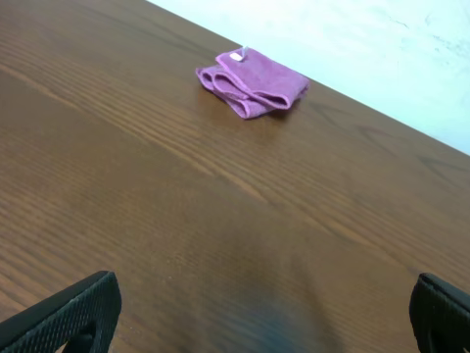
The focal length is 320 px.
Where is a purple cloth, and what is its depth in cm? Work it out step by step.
Pixel: (258, 86)
Edges: (212, 65), (290, 105)
Size in the image = sqrt((290 - 212)^2 + (105 - 65)^2) = 88 px
True size: about 11.8 cm
Distance from the camera = focal length * true size / size in the image = 320 * 11.8 / 88 = 42.9 cm
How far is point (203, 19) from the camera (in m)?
0.620
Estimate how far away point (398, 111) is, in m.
0.601
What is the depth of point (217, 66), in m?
0.433
